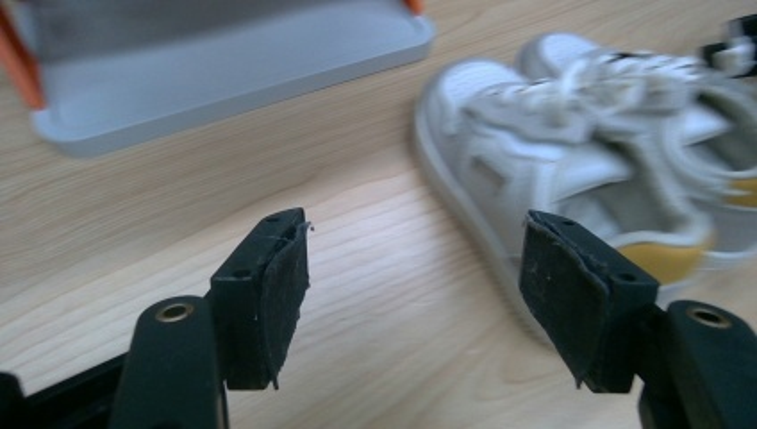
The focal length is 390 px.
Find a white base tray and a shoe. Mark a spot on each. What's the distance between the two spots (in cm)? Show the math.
White base tray: at (161, 67), depth ≈ 23.1 cm
Shoe: at (513, 156), depth ≈ 15.4 cm
Offset in the image plane ≈ 19.5 cm
Depth offset = 23.1 − 15.4 = 7.7 cm
Distance = √(offset in the image plane² + depth offset²) = √(19.5² + 7.7²) = 21.0 cm
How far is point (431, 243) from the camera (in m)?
0.19
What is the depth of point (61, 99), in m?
0.21
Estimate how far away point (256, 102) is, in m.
0.23
